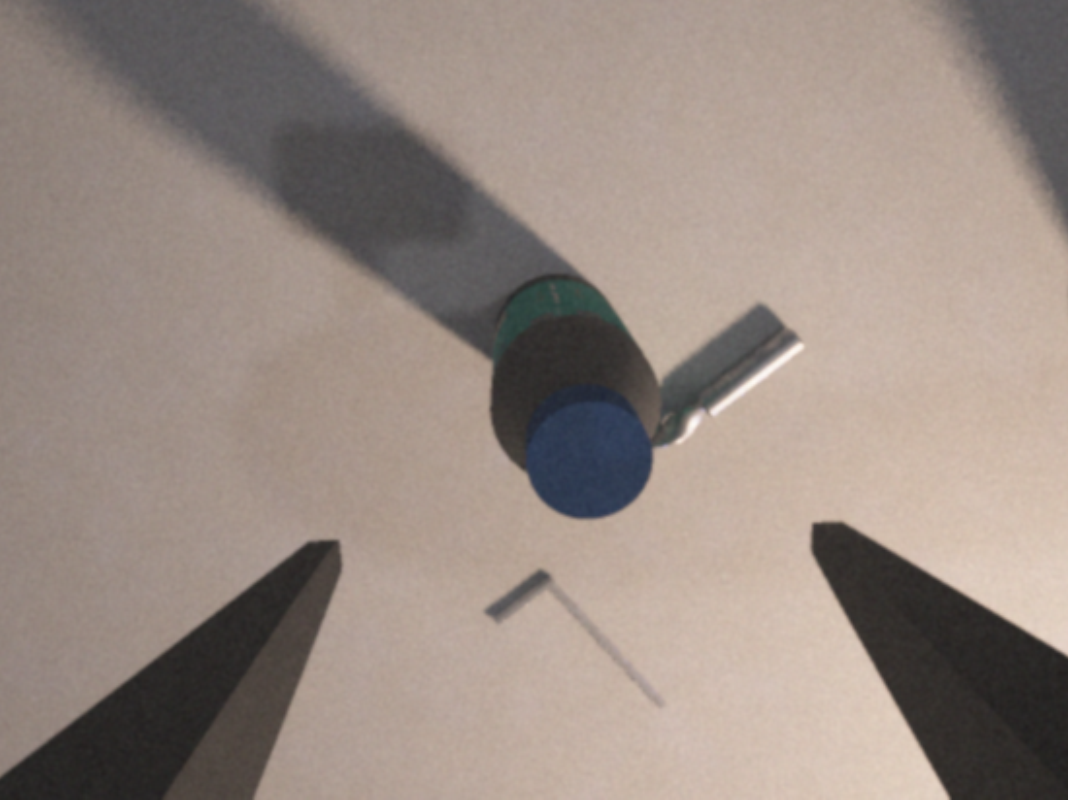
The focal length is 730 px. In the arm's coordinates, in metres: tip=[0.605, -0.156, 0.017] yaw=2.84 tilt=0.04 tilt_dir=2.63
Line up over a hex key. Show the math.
Hex key: at (587, 626)
Spot straight below the gripper: (558, 433)
Gap right in the picture ≈ 0.018 m
Gap up in the picture ≈ -0.139 m
Picture right, in the arm's axes = (cos(yaw), sin(yaw)) = (cos(2.84), sin(2.84)) = (-0.955, 0.297)
Picture up, in the arm's axes = (-sin(yaw), cos(yaw)) = (-0.297, -0.955)
Move = gap right × picture right + gap up × picture up = 0.018 × (-0.955, 0.297) + (-0.139) × (-0.297, -0.955) = (0.024, 0.138) m
Goal = tip + move = (0.605, -0.156) + (0.024, 0.138) = (0.629, -0.018) m
Distance to move = √(0.024² + 0.138²) = 0.140 m
Already lined up (within 0.02 m)? 0.140 ≥ 0.02, so no
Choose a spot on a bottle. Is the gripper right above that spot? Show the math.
Bottle: at (573, 397)
Spot straight below the gripper: (558, 433)
Gap right in the picture ≈ 0.004 m
Gap up in the picture ≈ 0.007 m
Picture right, in the arm's axes = (cos(yaw), sin(yaw)) = (cos(2.84), sin(2.84)) = (-0.955, 0.297)
Picture up, in the arm's axes = (-sin(yaw), cos(yaw)) = (-0.297, -0.955)
Move = gap right × picture right + gap up × picture up = 0.004 × (-0.955, 0.297) + 0.007 × (-0.297, -0.955) = (-0.006, -0.005) m
Goal = tip + move = (0.605, -0.156) + (-0.006, -0.005) = (0.599, -0.161) m
Distance to move = √((-0.006)² + (-0.005)²) = 0.008 m
Lined up (within 0.02 m)? 0.008 < 0.02, so yes
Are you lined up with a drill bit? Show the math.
Drill bit: at (729, 387)
Spot straight below the gripper: (558, 433)
Gap right in the picture ≈ 0.074 m
Gap up in the picture ≈ -0.029 m, ignoring height (the point only appears above the landing spot because of the viewpoint)
Picture right, in the arm's axes = (cos(yaw), sin(yaw)) = (cos(2.84), sin(2.84)) = (-0.955, 0.297)
Picture up, in the arm's axes = (-sin(yaw), cos(yaw)) = (-0.297, -0.955)
Move = gap right × picture right + gap up × picture up = 0.074 × (-0.955, 0.297) + (-0.029) × (-0.297, -0.955) = (-0.062, 0.050) m
Goal = tip + move = (0.605, -0.156) + (-0.062, 0.050) = (0.543, -0.106) m
Distance to move = √((-0.062)² + 0.050²) = 0.080 m
Lined up (within 0.02 m)? 0.080 ≥ 0.02, so no
